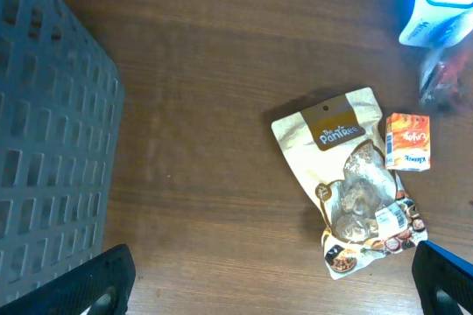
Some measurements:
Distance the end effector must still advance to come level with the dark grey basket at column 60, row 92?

18.4 centimetres.

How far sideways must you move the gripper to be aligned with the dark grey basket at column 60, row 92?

Left 19.5 centimetres.

